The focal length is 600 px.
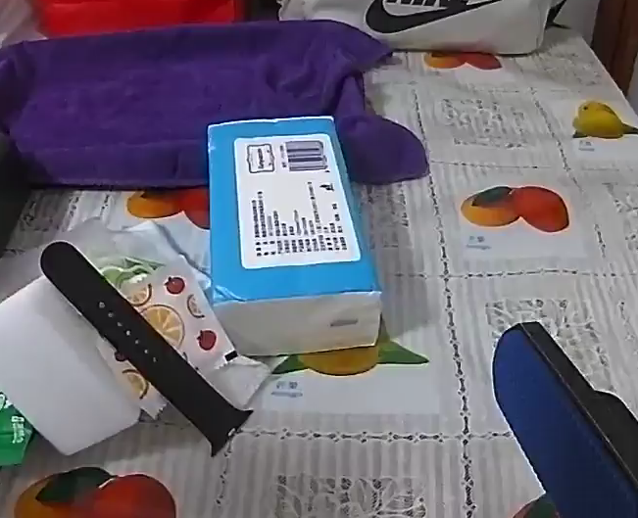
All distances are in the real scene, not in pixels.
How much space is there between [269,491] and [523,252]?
235 millimetres

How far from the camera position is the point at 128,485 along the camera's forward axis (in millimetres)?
290

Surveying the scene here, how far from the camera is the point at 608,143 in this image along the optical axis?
49.9 centimetres

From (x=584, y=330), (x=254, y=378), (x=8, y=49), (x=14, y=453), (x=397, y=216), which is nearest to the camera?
(x=14, y=453)

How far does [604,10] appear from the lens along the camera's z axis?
0.714 metres

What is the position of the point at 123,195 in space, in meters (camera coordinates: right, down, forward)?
(-0.148, -0.046, 0.441)

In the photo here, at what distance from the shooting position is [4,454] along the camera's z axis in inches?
10.12

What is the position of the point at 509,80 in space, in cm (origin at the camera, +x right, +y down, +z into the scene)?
(19.6, -17.2, 57.1)

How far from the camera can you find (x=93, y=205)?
434mm

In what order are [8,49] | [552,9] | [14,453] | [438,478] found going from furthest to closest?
[552,9] > [8,49] > [438,478] > [14,453]

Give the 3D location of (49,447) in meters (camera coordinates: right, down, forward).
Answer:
(-0.142, 0.109, 0.298)

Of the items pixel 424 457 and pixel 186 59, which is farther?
pixel 186 59

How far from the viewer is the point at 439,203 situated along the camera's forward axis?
444mm

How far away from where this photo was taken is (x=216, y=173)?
1.226ft

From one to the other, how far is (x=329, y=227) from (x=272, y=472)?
5.48 inches

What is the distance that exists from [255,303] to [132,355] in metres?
0.068

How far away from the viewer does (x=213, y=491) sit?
29.3 cm

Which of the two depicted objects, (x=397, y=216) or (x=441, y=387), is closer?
(x=441, y=387)

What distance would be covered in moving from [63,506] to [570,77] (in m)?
0.593

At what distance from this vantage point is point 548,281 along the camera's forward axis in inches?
15.40

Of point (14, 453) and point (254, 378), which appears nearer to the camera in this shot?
point (14, 453)

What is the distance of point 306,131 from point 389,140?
3.21 inches

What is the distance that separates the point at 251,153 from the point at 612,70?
61.3 cm
